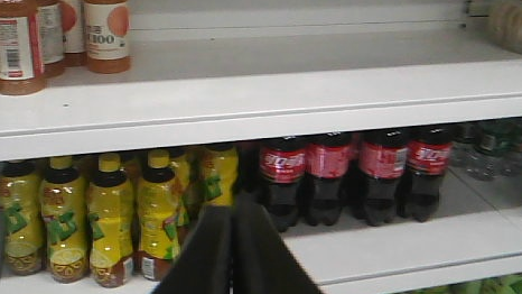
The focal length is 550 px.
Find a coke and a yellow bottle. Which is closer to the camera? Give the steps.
Coke: at (430, 146), depth ≈ 95.1 cm
Yellow bottle: at (65, 185), depth ≈ 77.6 cm
Depths: 77.6 < 95.1
Closer: yellow bottle
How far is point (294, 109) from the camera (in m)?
0.734
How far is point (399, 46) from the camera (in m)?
1.006
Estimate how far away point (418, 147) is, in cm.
95.3
